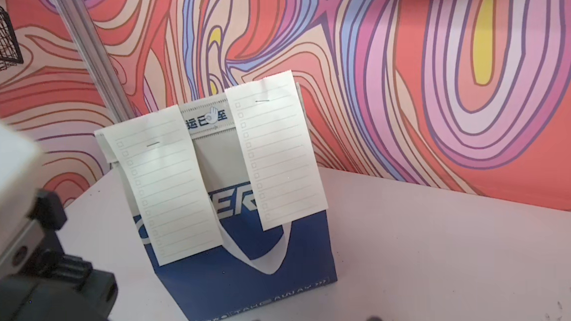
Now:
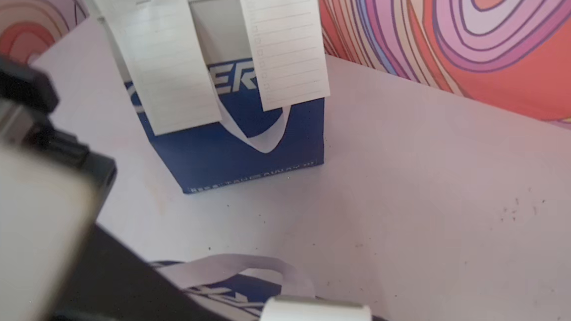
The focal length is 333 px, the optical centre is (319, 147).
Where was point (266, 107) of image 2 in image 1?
[266, 226]
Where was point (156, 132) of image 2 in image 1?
[161, 262]
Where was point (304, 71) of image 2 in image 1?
[299, 187]
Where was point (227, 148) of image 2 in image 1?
[231, 272]
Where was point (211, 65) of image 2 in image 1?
[213, 192]
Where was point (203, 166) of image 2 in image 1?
[209, 295]
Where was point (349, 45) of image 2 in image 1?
[355, 159]
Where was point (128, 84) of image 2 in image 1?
[137, 218]
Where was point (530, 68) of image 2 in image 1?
[535, 159]
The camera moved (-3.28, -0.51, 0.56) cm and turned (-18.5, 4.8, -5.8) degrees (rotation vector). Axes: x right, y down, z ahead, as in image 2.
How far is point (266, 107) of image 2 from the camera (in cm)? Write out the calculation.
Same point in image 1: (266, 226)
Lens distortion: small
With the camera's turn undone = (266, 226) rotated by (18.5, -4.8, 5.8) degrees = (236, 110)
Disparity in x = 236 - 266 = -30 px
Pixels from centre = 236 - 319 = -83 px
Depth = (focal length * move right - pixels from centre * move ahead) / disparity = (333 * (-3.28) - (-83) * 0.56) / (-30) = (-1092.24 - (-46.48)) / (-30) = -1045.76 / (-30) = 34.9 cm
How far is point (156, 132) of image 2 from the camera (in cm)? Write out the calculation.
Same point in image 1: (161, 262)
Lens distortion: small, but non-square pixels can throw off triangulation
Depth by eye: about 34.3 cm
